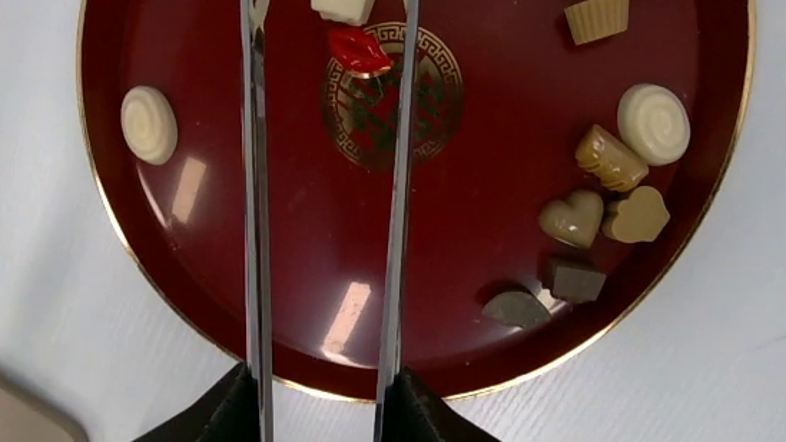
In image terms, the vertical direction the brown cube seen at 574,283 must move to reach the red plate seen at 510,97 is up.
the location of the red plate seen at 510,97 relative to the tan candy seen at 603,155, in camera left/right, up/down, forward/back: 0.036 m left, 0.032 m up and 0.017 m forward
